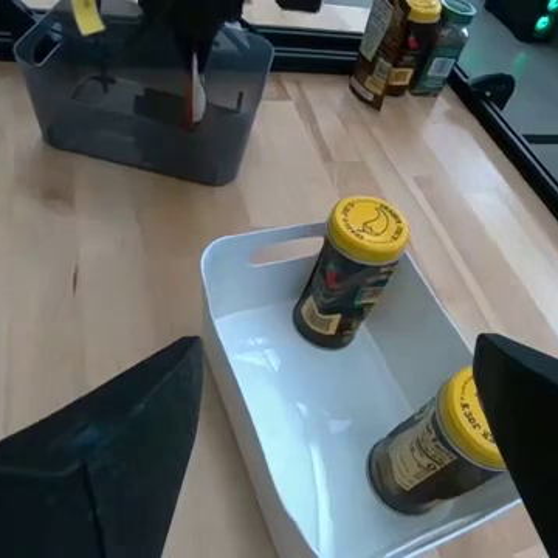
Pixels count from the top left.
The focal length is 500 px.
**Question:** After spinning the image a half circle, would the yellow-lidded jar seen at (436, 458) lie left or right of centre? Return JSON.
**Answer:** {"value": "left"}

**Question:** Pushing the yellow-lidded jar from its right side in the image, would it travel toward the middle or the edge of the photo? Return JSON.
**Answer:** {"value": "the middle"}

